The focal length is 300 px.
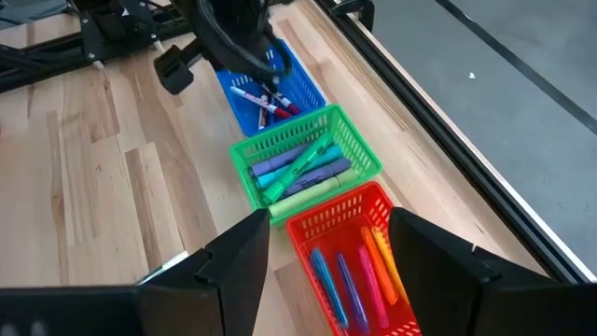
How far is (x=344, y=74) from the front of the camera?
498 millimetres

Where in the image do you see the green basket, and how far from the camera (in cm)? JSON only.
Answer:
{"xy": [358, 148], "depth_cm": 37.4}

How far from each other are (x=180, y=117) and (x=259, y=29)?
0.256m

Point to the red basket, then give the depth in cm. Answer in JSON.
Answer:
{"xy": [323, 219], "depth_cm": 34.3}

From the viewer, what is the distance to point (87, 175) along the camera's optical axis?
0.421 m

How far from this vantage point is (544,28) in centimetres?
181.4

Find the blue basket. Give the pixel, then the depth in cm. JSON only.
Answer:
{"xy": [308, 84], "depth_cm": 41.6}

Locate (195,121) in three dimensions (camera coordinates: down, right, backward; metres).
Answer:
(-0.070, -0.165, -0.461)

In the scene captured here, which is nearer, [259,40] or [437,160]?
[259,40]

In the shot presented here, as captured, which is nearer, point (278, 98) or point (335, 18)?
point (278, 98)

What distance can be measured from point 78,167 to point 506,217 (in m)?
0.572

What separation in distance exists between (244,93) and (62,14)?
1.545 ft

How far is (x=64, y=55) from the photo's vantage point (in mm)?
518

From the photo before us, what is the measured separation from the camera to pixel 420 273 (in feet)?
0.271

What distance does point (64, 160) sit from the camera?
43.6cm

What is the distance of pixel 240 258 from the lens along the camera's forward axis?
0.234 feet

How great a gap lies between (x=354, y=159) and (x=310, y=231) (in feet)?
0.360

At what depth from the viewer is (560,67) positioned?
1.648 m

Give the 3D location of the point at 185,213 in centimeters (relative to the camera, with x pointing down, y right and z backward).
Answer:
(5.8, -15.2, -38.8)

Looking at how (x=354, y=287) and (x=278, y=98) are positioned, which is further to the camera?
(x=278, y=98)
